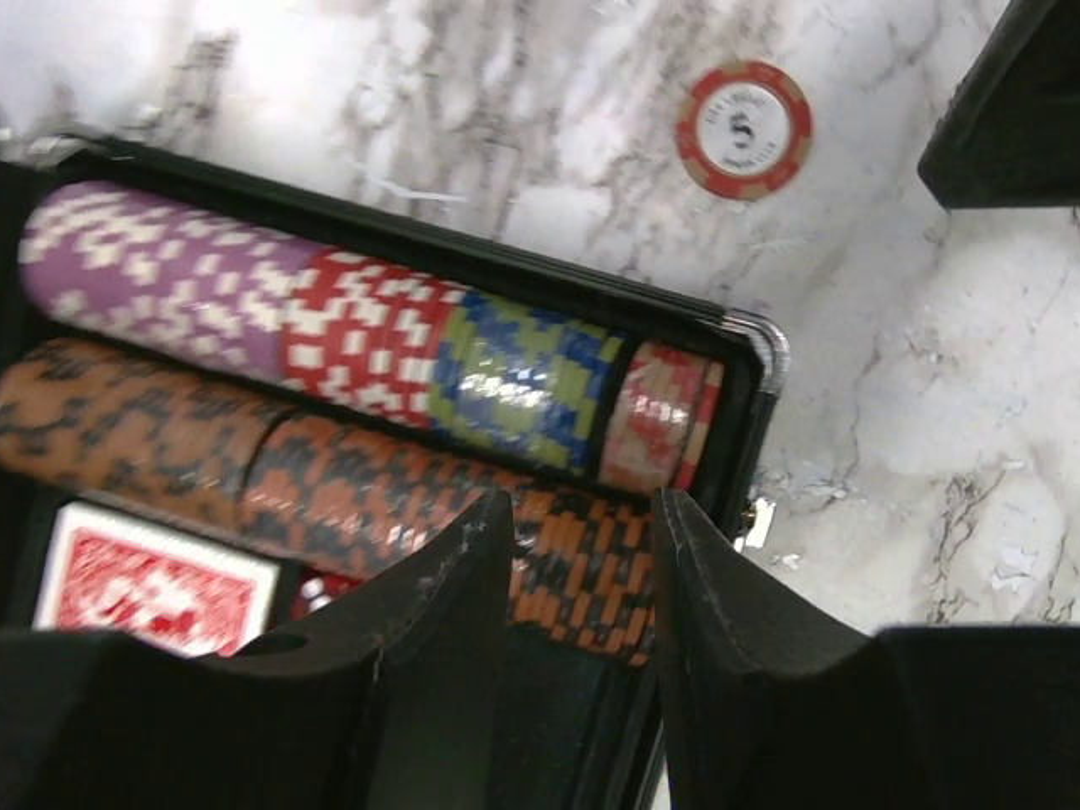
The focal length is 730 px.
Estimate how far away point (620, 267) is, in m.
0.220
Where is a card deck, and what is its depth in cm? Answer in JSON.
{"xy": [139, 577], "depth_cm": 20.8}
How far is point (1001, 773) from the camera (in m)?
0.031
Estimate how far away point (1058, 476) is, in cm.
21.8
